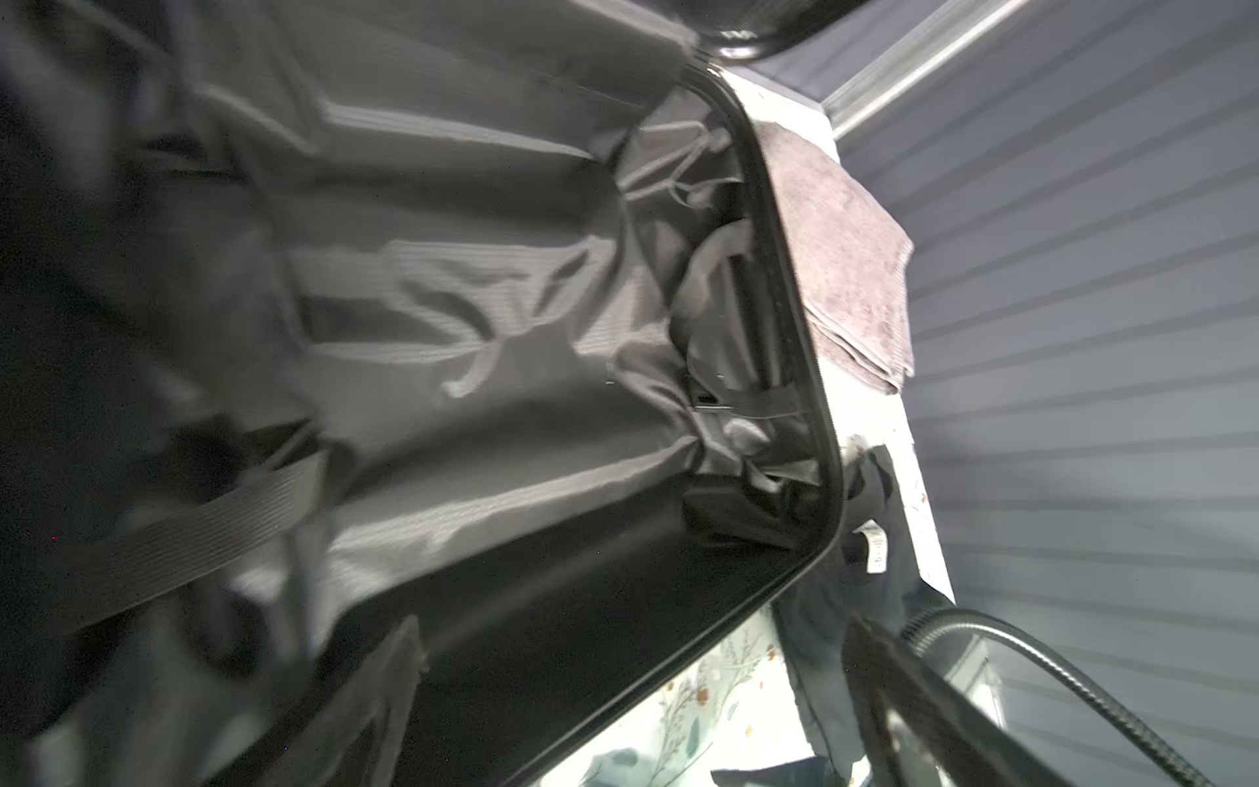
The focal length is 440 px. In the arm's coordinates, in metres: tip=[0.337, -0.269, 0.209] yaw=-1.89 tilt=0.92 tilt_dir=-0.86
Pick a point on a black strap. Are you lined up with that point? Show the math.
Black strap: pixel (111, 575)
Where the gripper would land if lowered straight down: (445, 583)
Error right in the image ≈ -0.104 m
Error up in the image ≈ 0.012 m
Image right, in the arm's axes = (cos(yaw), sin(yaw)) = (cos(-1.89), sin(-1.89)) = (-0.314, -0.949)
Image up, in the arm's axes = (-sin(yaw), cos(yaw)) = (0.949, -0.314)
Move = error right · image right + error up · image up = -0.104 · (-0.314, -0.949) + 0.012 · (0.949, -0.314) = (0.044, 0.095) m
Target = tip + move = (0.337, -0.269) + (0.044, 0.095) = (0.381, -0.174) m
Distance to move = √(0.044² + 0.095²) = 0.105 m
Lined up (within 0.02 m)? 0.105 ≥ 0.02, so no
